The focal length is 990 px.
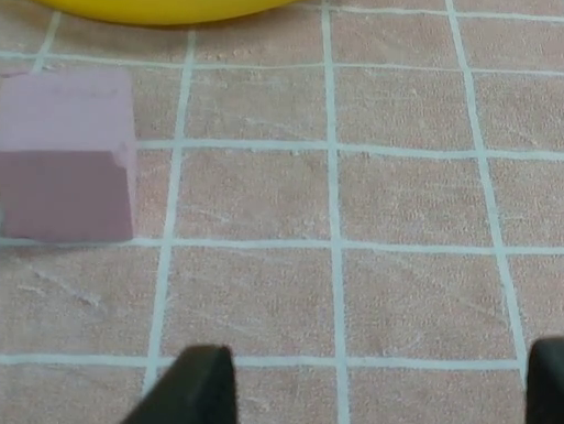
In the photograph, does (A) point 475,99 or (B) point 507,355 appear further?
(A) point 475,99

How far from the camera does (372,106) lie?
33.2 cm

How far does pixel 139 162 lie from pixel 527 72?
0.459ft

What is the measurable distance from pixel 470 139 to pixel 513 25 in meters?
0.069

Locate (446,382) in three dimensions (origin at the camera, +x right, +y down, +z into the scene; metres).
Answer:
(0.042, 0.044, 0.257)

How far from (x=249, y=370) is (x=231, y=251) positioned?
0.133 feet

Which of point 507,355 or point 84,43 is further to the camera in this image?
point 84,43

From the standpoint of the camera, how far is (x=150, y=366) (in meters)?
0.259

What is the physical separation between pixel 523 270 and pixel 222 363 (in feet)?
0.615

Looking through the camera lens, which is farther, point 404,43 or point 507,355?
point 404,43

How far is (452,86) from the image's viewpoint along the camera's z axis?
1.115ft

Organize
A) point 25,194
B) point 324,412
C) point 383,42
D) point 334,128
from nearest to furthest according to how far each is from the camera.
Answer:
1. point 324,412
2. point 25,194
3. point 334,128
4. point 383,42

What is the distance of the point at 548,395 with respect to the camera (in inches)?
4.13

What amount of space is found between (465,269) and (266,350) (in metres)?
0.063

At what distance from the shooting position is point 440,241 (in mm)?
290

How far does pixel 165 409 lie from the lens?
0.100 m

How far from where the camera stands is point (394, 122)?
32.6 centimetres

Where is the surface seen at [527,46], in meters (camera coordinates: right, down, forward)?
(0.089, -0.060, 0.357)

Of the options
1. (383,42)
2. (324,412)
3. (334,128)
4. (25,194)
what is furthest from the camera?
(383,42)

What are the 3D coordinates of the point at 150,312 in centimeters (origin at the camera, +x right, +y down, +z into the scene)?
(-3.5, 2.7, 27.1)

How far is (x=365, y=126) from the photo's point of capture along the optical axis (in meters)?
0.325

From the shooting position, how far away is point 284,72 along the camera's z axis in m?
0.344

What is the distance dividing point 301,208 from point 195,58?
3.16 inches
